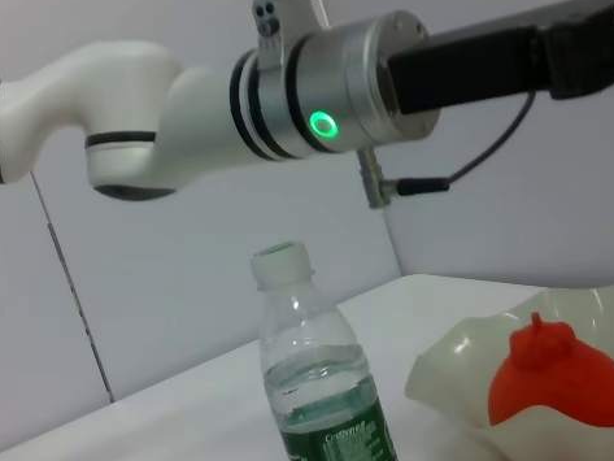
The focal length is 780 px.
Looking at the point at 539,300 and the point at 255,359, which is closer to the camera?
the point at 539,300

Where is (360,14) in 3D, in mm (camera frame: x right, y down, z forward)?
(63, -255, 929)

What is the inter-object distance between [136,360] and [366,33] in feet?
1.990

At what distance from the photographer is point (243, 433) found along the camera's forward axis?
67.2 centimetres

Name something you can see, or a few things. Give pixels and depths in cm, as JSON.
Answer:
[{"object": "orange", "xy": [561, 386], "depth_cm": 46.4}, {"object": "bottle", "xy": [327, 421], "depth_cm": 42.0}]

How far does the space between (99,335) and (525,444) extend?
53.8cm

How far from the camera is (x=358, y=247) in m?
1.006

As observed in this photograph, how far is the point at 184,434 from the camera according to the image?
707 mm

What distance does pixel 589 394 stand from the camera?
45.9 centimetres

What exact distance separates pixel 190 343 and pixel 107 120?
0.494 meters

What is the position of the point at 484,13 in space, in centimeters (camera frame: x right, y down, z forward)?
(17.2, -21.1, 77.1)

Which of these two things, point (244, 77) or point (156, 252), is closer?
point (244, 77)

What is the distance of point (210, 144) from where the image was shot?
1.401ft

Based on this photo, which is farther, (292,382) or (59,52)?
(59,52)

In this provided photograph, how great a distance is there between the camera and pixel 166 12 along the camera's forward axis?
877mm

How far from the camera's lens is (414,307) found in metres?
0.886

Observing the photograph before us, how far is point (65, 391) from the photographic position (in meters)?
0.846

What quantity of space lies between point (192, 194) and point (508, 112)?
35.7 centimetres
